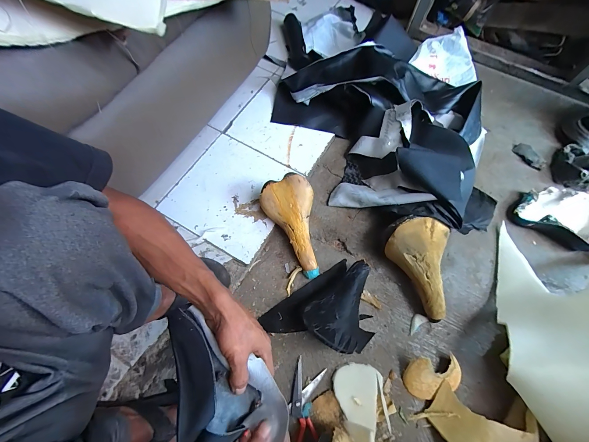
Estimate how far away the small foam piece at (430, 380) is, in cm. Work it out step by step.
Edge pixels: (402, 377), (461, 377)
Physical size: about 12.3 cm
Apparent size = 461 - 402 = 59 px
Focal length: about 250 px
Depth = focal length * physical size / apparent size = 250 * 12.3 / 59 = 52.1 cm
